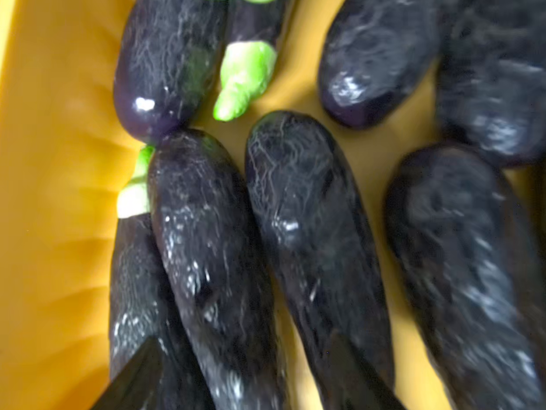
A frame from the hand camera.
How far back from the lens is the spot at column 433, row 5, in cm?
Looks like 10.5 centimetres.
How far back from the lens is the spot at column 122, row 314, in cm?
Looks like 10.9 centimetres.
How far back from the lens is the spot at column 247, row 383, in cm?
Looks like 10.1 centimetres.
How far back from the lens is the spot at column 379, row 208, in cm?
Looks like 13.5 centimetres.
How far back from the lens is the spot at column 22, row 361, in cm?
Looks like 10.2 centimetres.
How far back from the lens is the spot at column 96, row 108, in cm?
Looks like 11.7 centimetres.
